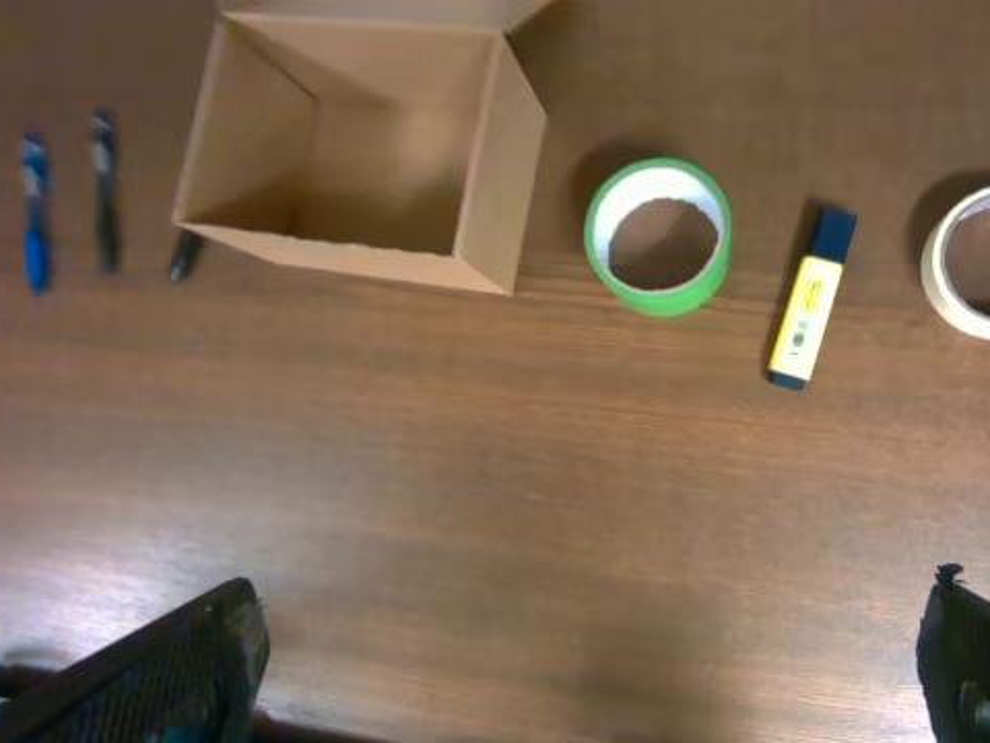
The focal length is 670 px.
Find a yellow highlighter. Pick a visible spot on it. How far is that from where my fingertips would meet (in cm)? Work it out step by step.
Where the fingertips would meet: pixel (592, 615), depth ≈ 9.5 cm
Yellow highlighter: pixel (795, 358), depth ≈ 42.0 cm
Forward = object depth - fingertip depth = 42.0 - 9.5 = 32.5 cm
Right of the fingertips ≈ 12.6 cm
Down from the fingertips ≈ -4.2 cm
Straight-line distance = sqrt(forward^2 + right^2 + down^2) = sqrt(32.5^2 + 12.6^2 + (-4.2)^2) = 35.1 cm
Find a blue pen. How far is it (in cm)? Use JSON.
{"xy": [34, 151], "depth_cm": 56.1}
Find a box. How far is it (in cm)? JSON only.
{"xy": [368, 131], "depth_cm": 50.9}
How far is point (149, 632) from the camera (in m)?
0.075
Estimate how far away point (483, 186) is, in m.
0.392
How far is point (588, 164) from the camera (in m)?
0.474
